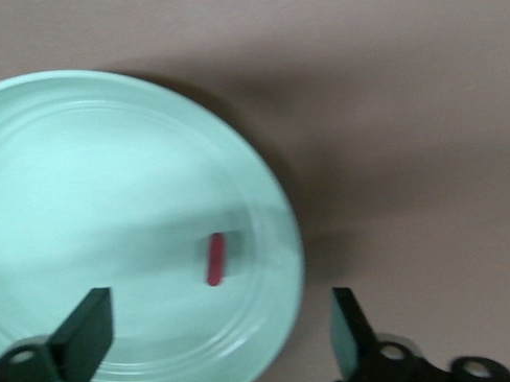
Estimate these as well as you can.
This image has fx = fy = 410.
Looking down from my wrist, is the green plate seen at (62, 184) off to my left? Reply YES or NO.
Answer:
YES
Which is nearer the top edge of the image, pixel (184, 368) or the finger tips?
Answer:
the finger tips
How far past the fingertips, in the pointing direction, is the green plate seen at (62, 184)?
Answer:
40mm
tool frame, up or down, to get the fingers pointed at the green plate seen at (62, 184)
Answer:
up
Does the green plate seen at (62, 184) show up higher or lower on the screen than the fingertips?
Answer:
higher
